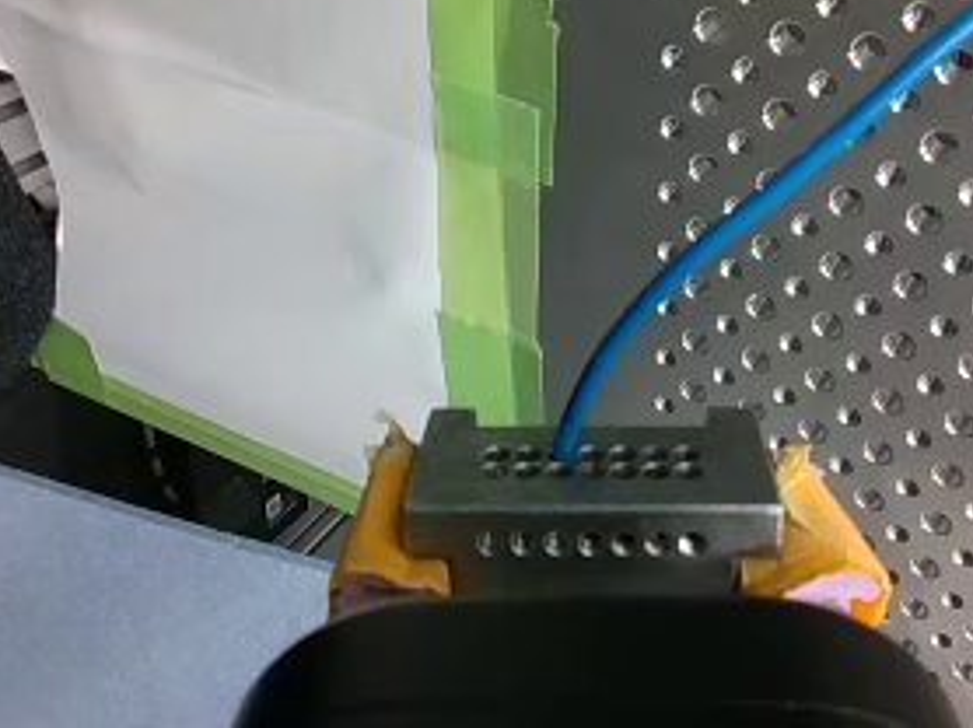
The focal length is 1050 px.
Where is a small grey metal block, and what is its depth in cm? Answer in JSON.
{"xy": [635, 519], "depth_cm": 11.5}
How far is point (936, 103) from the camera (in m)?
0.25
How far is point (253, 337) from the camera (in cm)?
46.3
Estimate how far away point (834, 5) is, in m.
0.25
